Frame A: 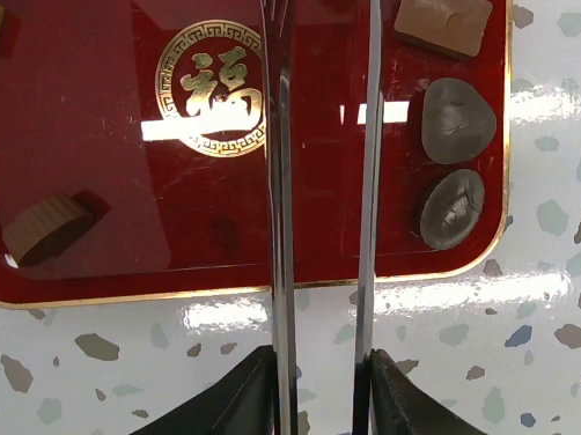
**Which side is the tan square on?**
Right.

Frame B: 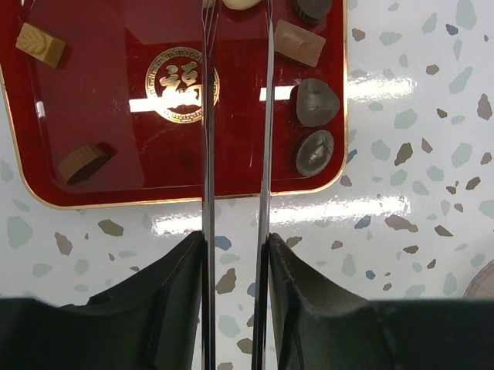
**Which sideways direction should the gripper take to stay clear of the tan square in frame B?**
Right.

